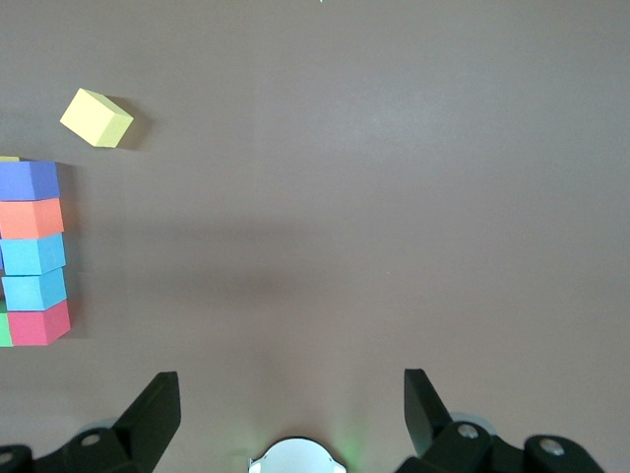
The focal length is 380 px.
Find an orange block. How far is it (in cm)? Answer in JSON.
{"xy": [35, 219], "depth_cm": 59.7}
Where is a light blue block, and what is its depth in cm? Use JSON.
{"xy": [27, 293], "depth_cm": 61.5}
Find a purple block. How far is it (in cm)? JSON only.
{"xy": [25, 179], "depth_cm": 58.1}
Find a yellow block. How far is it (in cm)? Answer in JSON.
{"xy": [93, 115], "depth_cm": 56.2}
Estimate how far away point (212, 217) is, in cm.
65.3
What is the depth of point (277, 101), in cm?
61.6
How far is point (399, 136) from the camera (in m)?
0.625
